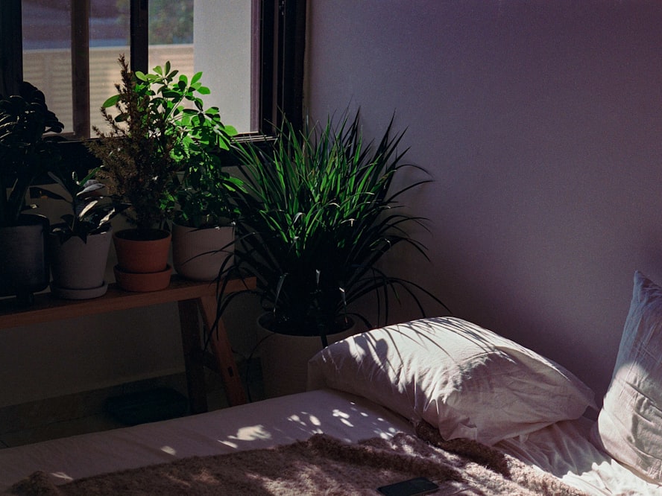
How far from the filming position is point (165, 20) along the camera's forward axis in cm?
311

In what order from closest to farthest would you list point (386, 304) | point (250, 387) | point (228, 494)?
point (228, 494) → point (386, 304) → point (250, 387)

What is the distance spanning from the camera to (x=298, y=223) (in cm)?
285

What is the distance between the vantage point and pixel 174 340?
3324 mm

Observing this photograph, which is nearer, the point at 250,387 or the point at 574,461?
the point at 574,461

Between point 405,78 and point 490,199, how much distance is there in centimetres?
59

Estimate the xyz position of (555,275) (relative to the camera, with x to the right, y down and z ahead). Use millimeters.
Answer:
(666, 81, 2512)

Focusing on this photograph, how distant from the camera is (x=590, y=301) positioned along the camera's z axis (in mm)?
2417

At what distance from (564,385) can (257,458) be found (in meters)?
0.83

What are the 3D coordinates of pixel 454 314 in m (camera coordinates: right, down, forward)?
(0.43, 0.23, 2.92)

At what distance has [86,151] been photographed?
9.67 ft

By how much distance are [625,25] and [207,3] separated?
1.63m

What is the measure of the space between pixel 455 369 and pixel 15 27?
1811 millimetres

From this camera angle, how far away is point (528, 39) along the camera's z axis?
252cm

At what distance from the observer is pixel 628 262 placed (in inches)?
90.4

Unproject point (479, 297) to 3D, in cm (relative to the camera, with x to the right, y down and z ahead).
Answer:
(49, 16, 280)

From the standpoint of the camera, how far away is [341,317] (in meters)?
3.09

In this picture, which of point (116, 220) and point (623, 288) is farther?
point (116, 220)

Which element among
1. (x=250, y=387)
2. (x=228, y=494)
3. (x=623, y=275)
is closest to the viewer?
(x=228, y=494)

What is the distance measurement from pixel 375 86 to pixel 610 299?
1252 mm

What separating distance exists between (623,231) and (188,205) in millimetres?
1357

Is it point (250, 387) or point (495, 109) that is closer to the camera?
point (495, 109)

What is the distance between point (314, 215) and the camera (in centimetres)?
283
